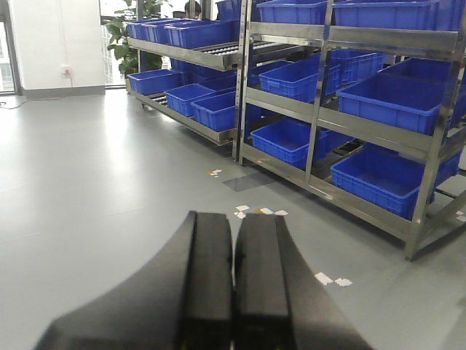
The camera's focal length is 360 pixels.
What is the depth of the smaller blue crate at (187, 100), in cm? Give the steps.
True span ≈ 41.0 cm
Endpoints: (169, 106), (215, 92)
Span in the image = √((215 - 169)² + (106 - 92)²) = 48 px
Distance = focal length · true span / span in the image = 360 · 41.0 / 48 = 307.5 cm
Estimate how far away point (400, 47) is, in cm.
145.5
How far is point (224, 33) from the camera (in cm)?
279.0
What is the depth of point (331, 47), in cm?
171.9
